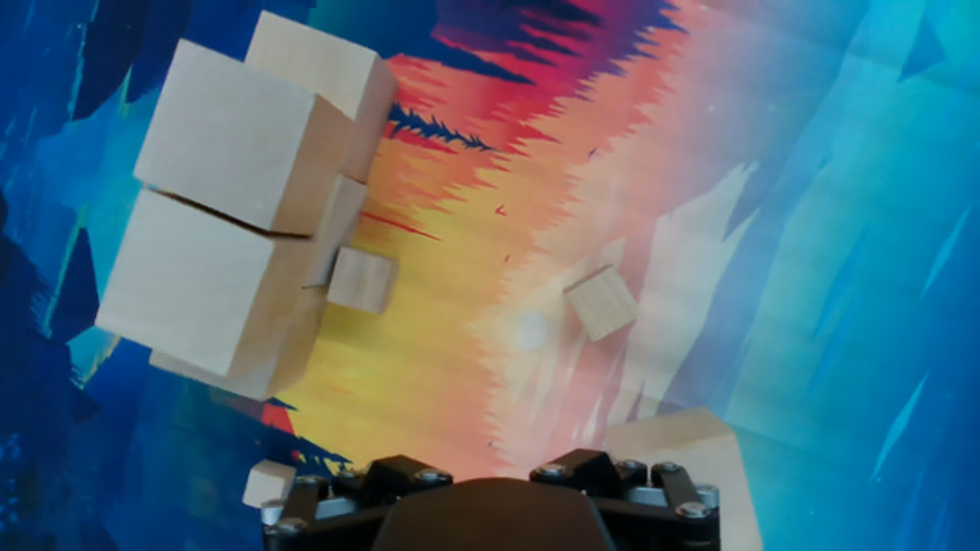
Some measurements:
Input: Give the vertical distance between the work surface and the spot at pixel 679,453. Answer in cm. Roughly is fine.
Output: 6 cm
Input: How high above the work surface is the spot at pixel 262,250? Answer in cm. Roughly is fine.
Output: 12 cm
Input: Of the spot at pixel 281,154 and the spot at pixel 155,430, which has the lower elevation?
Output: The spot at pixel 155,430
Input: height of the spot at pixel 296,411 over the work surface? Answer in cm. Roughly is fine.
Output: 0 cm
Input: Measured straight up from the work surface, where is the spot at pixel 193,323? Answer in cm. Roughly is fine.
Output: 12 cm
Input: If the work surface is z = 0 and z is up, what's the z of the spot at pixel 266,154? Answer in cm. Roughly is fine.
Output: 12 cm
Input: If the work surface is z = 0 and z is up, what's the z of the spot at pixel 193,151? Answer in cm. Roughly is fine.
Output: 12 cm
